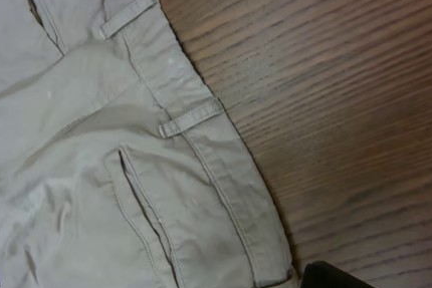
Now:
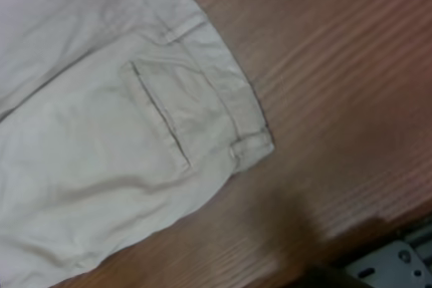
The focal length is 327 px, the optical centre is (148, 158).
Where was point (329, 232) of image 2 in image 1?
out of view
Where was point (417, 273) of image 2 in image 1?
out of view
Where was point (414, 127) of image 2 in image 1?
out of view
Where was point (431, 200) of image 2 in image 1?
out of view
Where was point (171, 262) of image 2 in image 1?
out of view
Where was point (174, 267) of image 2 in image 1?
out of view
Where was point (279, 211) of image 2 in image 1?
out of view
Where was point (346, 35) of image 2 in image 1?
out of view
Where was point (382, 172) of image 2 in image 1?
out of view
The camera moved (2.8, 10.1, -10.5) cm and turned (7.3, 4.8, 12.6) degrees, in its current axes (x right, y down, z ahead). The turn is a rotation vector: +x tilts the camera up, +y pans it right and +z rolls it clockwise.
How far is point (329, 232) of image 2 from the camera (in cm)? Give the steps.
Match in image 1: out of view, so can't triangulate
Estimated depth ≈ 33.7 cm
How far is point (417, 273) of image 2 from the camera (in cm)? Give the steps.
Match in image 1: out of view, so can't triangulate
Estimated depth ≈ 29.9 cm
